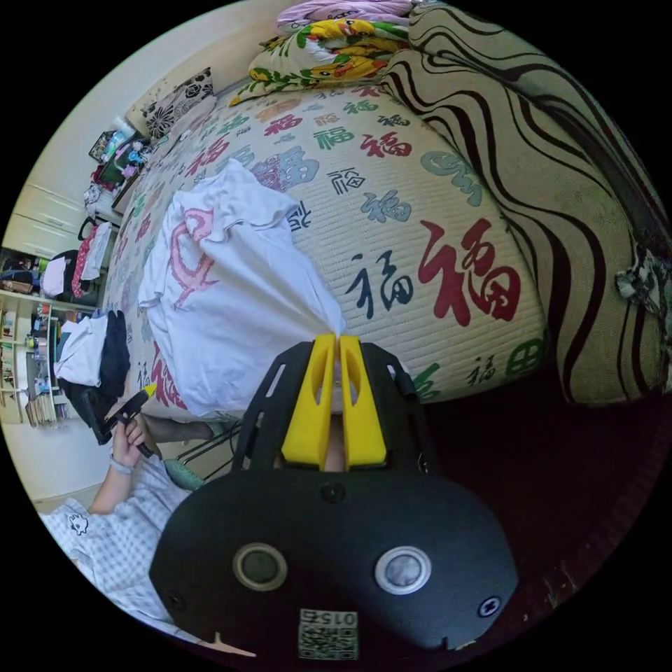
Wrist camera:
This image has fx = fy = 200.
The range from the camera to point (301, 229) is 11.4 in.
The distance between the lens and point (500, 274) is 8.9 in.
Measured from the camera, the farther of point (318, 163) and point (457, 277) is point (318, 163).
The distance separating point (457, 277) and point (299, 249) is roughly 9.3 in.
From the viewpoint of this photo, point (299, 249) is 11.3 in away.
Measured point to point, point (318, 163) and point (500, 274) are 15.1 in apart.
